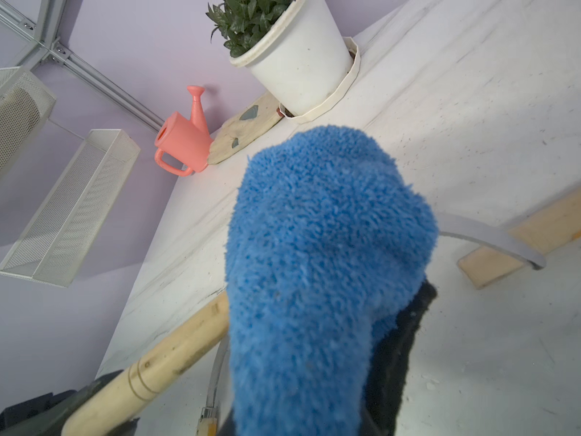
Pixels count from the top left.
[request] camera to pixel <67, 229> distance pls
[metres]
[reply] 0.470 metres
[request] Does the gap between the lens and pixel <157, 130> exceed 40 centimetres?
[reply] Yes
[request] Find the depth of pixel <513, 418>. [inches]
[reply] 5.8 inches
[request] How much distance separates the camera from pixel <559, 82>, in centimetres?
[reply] 20.3 centimetres
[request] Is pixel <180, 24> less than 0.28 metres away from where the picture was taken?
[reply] No
